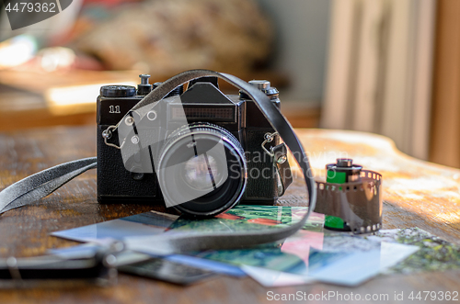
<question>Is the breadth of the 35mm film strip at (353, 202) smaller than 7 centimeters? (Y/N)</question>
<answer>Y</answer>
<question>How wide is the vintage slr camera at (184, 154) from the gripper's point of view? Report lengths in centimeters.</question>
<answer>13.1 centimeters or so.</answer>
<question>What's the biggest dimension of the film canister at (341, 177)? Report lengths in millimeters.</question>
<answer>Around 50 millimeters, longest side.</answer>
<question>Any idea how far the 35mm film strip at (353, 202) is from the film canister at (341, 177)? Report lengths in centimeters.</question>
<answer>2.1 centimeters</answer>
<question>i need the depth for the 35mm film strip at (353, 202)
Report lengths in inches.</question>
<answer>Roughly 19.6 inches.</answer>
